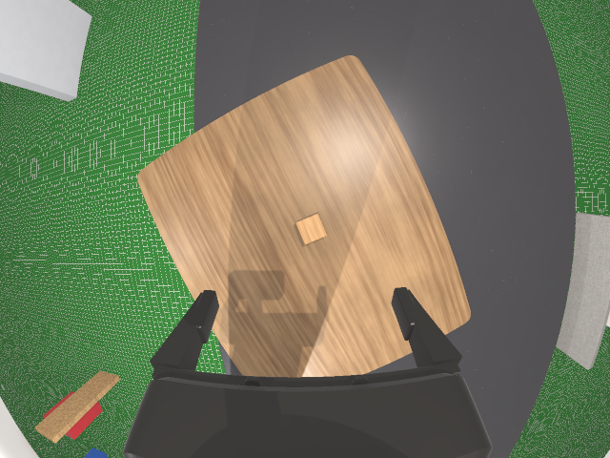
Input: Compute the depth of the block at (311,228) in camera coordinates.
A: 33.6 cm
B: 4.2 cm
C: 8.4 cm
D: 16.8 cm
Output: A: 33.6 cm
Input: Length of the straight line joining the block at (311,228) and the spot at (371,247)?
A: 14.3 cm
B: 5.7 cm
C: 9.0 cm
Output: C: 9.0 cm
Input: Compute the depth of the spot at (439,251) in camera coordinates.
A: 36.1 cm
B: 188.6 cm
C: 108.7 cm
D: 62.6 cm
Output: A: 36.1 cm
